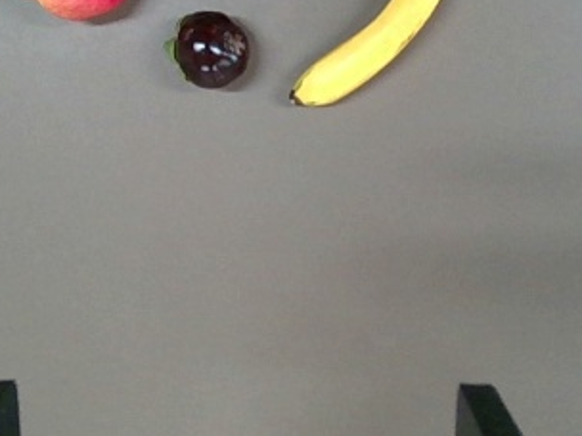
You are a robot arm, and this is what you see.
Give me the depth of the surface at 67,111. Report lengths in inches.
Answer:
24.7
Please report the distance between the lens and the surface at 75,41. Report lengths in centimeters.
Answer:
61.3
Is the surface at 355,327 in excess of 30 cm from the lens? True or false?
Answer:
true
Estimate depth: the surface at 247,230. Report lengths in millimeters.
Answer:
642
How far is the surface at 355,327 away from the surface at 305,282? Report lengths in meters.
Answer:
0.059
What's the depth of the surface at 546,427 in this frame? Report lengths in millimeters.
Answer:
669
